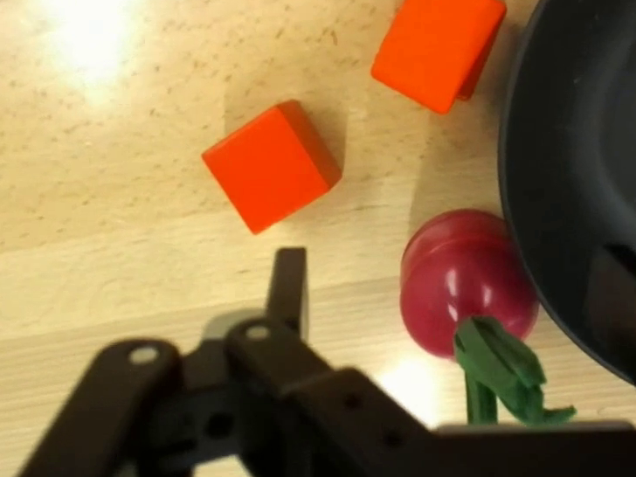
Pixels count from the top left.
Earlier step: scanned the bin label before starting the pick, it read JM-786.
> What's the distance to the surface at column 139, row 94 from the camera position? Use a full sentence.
From the lens, the surface at column 139, row 94 is about 27.2cm away.
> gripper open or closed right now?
Can't tell for sure, the gripper is dark and blurry and its jaws aren't clear from this view.
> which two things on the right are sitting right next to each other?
The red radish-like toy with the green top is right next to the black bowl or pan.
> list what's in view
two orange-red blocks, red radish-like toy with green top, black bowl or pan, dark gripper, wooden surface
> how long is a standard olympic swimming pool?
50 metres
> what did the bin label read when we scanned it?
The bin label read JM-786.
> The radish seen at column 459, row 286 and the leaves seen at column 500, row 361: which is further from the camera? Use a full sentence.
From the camera's viewpoint, the farther of the radish seen at column 459, row 286 and the leaves seen at column 500, row 361 is the radish.
